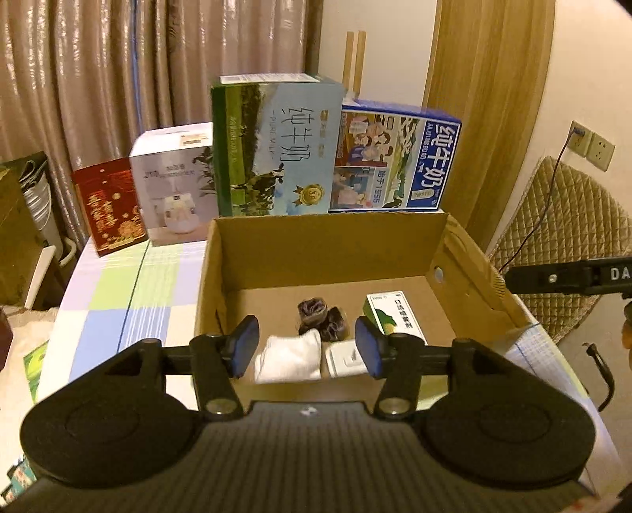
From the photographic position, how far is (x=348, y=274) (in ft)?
1.43

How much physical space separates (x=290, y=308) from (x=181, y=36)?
118.3 cm

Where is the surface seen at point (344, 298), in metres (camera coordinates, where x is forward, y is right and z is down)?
(0.424, 0.052, 0.070)

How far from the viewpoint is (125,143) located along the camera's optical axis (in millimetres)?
1109

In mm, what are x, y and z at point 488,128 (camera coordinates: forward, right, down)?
(654, 495, -337)

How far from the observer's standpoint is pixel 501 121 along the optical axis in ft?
2.13

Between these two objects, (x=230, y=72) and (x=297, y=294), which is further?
(x=230, y=72)

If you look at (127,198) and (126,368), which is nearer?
(126,368)

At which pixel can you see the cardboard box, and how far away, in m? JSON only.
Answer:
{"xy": [316, 253], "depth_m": 0.397}

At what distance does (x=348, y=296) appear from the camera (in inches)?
16.78

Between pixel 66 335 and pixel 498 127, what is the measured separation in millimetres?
1073

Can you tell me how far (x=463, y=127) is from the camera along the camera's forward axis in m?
0.63

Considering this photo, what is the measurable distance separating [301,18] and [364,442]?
1390mm

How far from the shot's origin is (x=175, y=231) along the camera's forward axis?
1.548ft

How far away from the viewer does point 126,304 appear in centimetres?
37.6

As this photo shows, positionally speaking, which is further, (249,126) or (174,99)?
(174,99)

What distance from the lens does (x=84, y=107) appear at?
3.015 feet

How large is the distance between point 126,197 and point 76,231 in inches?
47.83
